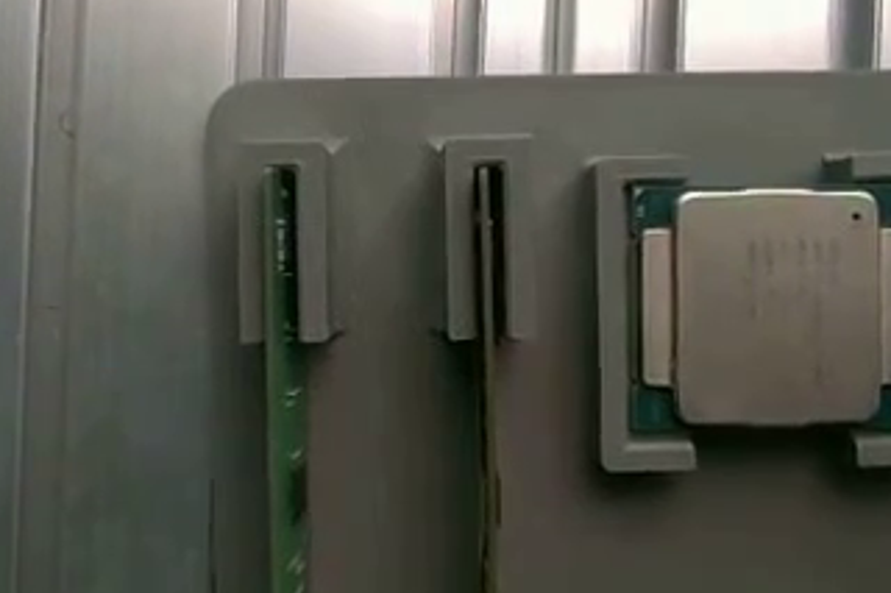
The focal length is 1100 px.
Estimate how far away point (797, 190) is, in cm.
19.8
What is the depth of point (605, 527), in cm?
21.2
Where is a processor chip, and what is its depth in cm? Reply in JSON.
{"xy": [775, 268], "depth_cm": 19.8}
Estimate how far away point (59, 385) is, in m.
0.219
